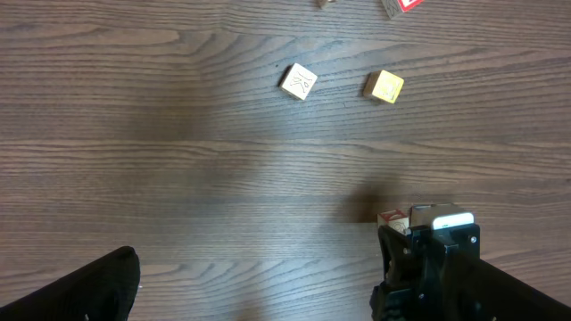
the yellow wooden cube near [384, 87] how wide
3.9 centimeters
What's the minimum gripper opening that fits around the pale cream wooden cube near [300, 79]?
3.0 centimeters
